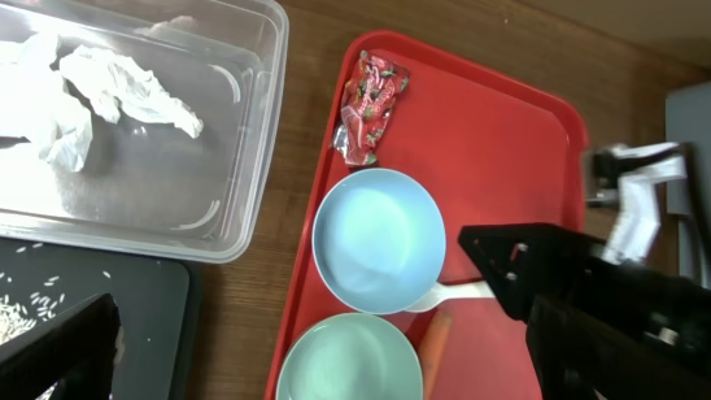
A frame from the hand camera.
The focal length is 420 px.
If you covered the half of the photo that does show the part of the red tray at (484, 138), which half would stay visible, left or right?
Left.

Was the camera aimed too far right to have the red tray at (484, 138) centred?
No.

